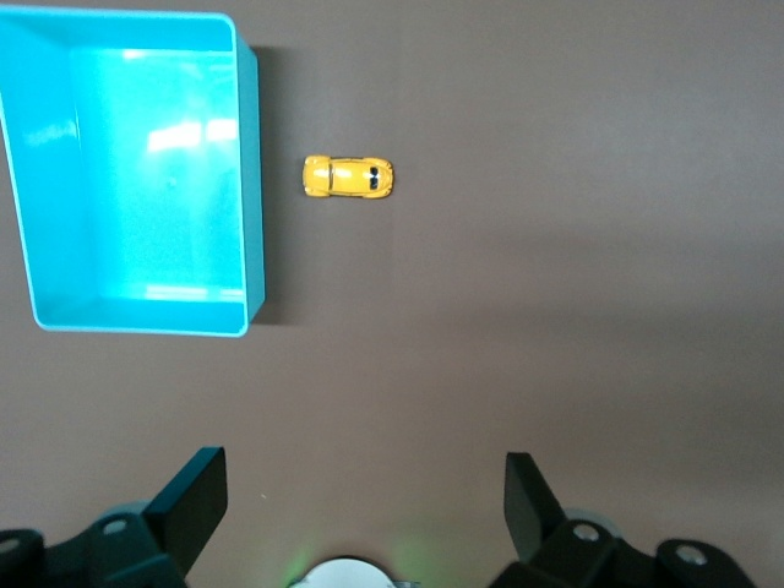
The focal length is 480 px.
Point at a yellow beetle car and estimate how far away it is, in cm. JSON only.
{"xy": [369, 177], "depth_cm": 54.3}
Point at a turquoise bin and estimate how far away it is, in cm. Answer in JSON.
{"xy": [129, 109], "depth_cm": 56.0}
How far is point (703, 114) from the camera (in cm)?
55.1
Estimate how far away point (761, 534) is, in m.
0.693
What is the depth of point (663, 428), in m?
0.653
